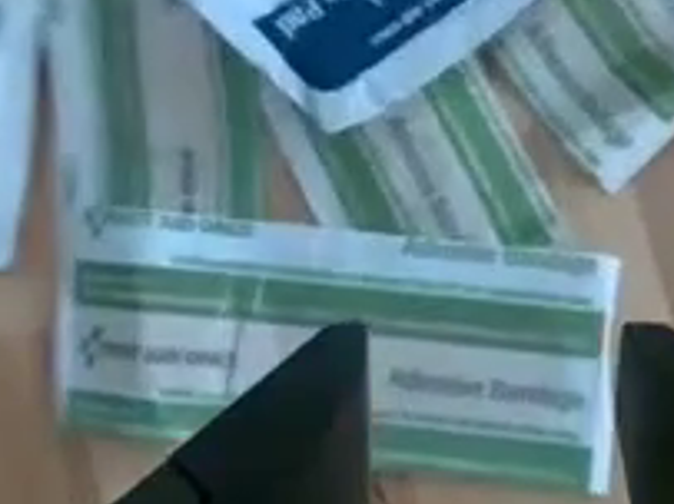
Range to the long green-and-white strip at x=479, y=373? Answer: around 16.1 cm
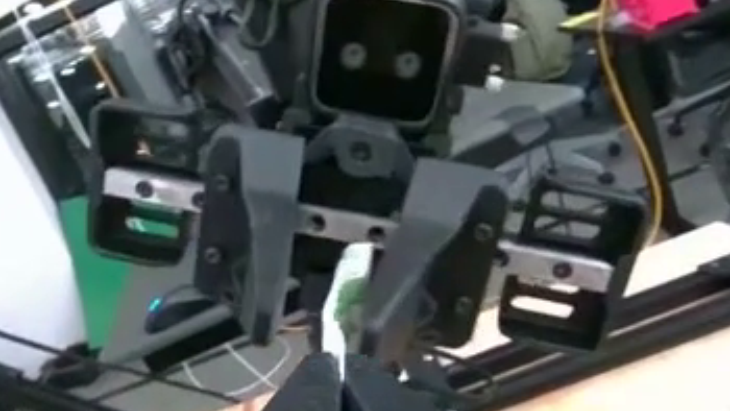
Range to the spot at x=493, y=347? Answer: around 68.7 cm
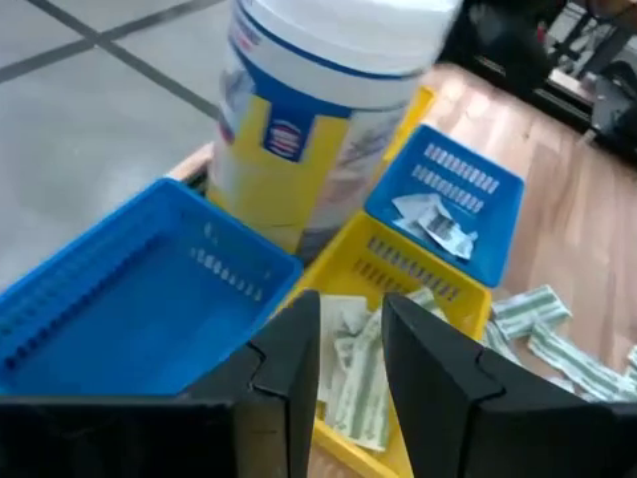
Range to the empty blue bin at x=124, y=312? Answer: around 27.2 cm
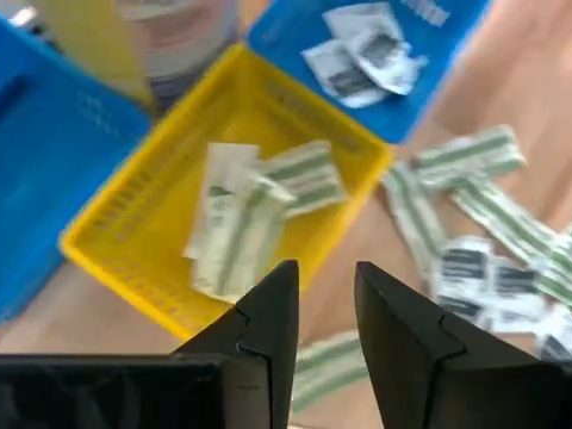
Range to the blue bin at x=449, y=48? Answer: around 25.2 cm
